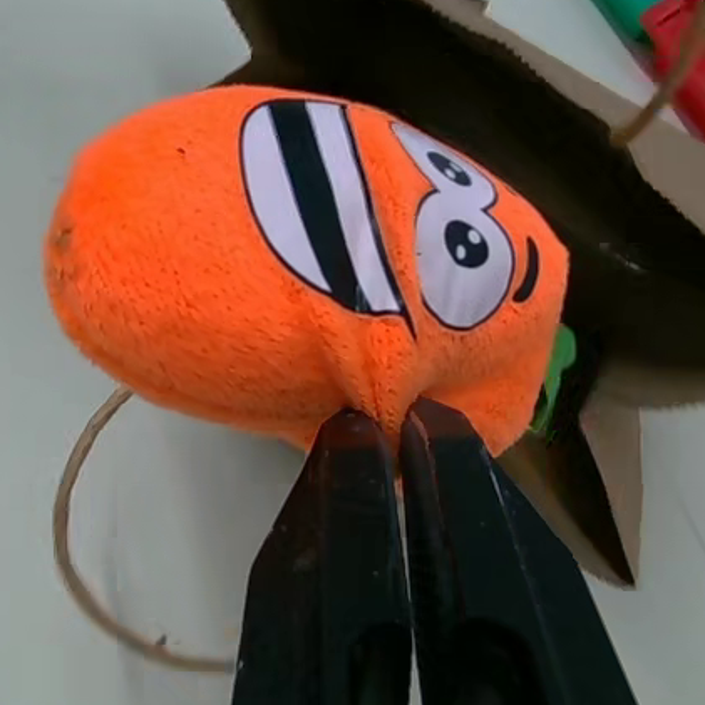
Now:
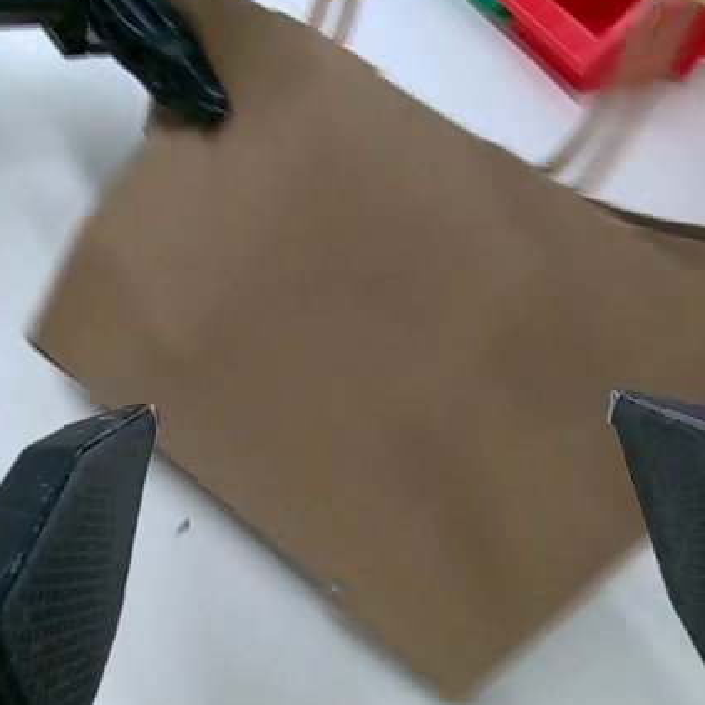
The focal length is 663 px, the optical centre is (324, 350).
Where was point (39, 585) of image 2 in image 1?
on the gripper
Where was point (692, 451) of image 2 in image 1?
on the gripper
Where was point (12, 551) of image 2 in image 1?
on the gripper
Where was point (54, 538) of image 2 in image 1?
on the gripper
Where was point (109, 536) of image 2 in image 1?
on the gripper
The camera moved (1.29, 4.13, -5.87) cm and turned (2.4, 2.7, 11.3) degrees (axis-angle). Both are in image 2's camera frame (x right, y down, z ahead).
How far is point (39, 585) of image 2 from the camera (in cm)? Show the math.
In image 1: it moves with the camera, so can't triangulate
Depth by eye ≈ 6.3 cm
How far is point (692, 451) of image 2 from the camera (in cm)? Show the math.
In image 1: it moves with the camera, so can't triangulate
Depth by eye ≈ 8.1 cm
